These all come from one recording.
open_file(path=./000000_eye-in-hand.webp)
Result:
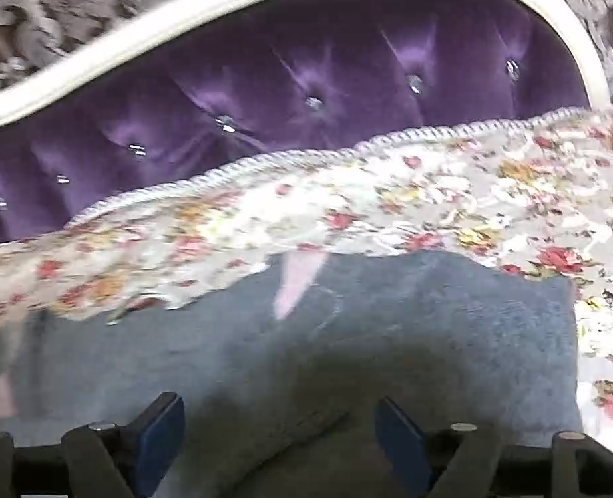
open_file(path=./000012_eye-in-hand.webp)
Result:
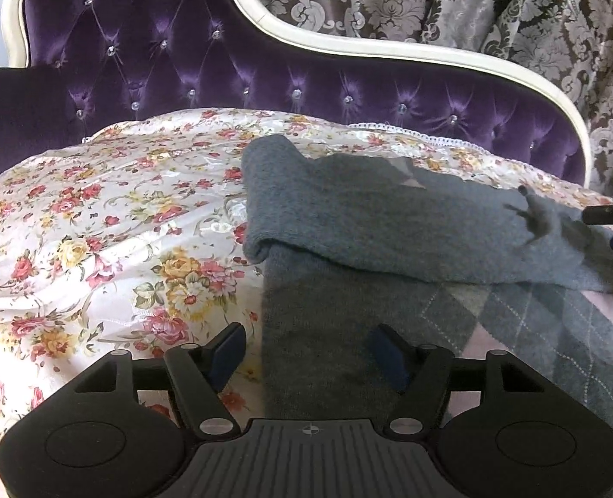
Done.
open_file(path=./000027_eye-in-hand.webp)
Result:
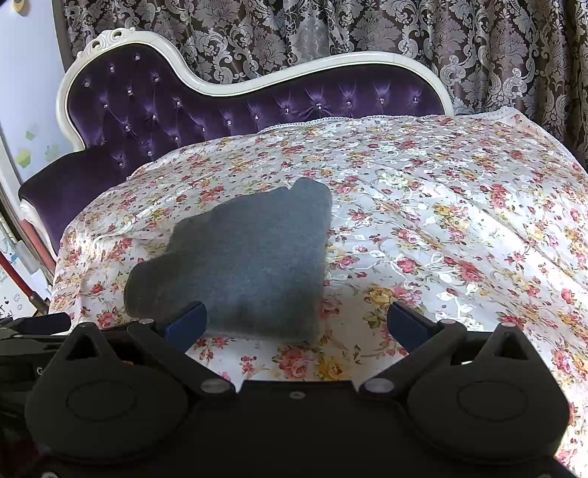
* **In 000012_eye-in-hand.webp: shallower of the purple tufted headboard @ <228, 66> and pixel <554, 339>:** pixel <554, 339>
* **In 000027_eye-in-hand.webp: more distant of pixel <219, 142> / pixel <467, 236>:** pixel <219, 142>
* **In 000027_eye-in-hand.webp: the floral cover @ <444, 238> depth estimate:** 0.320 metres
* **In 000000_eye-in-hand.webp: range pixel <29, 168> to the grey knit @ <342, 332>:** 0.429 metres
